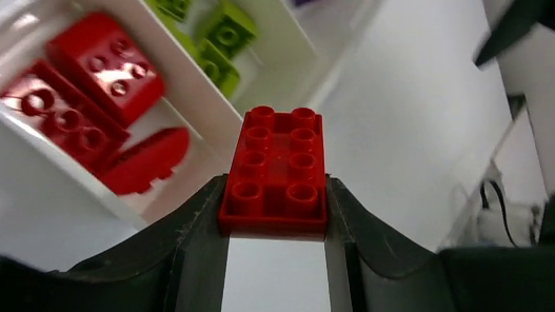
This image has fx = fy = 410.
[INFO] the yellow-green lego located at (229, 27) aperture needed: 3.3 centimeters
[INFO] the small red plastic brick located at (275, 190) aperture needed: 3.1 centimeters
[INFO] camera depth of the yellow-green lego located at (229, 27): 29.1 centimeters
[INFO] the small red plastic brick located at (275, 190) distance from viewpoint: 12.6 centimeters
